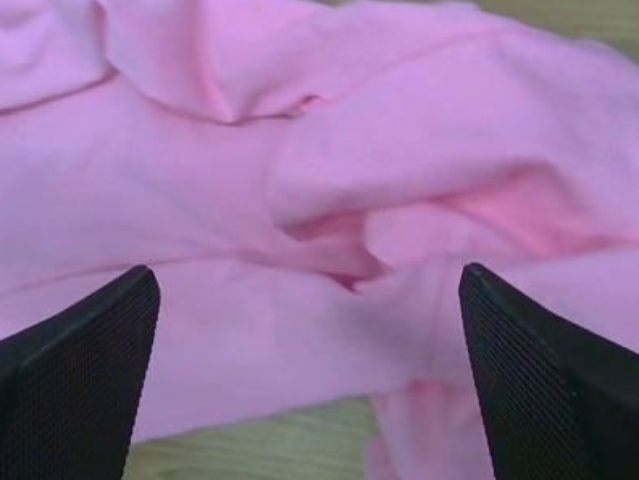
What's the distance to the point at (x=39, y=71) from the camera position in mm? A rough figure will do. 341
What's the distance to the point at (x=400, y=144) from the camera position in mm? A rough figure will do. 237
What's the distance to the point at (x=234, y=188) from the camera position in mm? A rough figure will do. 306
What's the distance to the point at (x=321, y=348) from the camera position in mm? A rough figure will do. 273
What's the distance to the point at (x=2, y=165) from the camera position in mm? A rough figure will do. 348
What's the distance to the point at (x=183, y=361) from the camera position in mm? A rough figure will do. 305
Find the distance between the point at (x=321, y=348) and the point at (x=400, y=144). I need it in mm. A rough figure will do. 94
